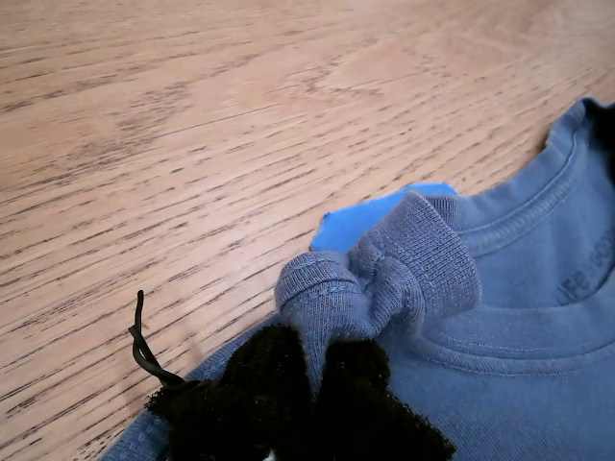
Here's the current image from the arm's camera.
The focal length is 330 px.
Query: How far does the camera sit from the spot at pixel column 121, row 253?
Result: approx. 103mm
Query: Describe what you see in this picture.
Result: A blue garment with a bunched-up, ribbed part lies on a light wood-grain surface, with fuzzy black gripper tips at the bottom and a bright blue piece showing behind the fabric.
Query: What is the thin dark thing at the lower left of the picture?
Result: It is a twisted black strand that looks like a wire or cord.
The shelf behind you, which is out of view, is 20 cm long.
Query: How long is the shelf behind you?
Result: The shelf behind you is 20 cm long.
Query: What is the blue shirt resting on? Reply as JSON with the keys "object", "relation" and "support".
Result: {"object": "blue shirt", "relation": "on", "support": "wooden surface"}
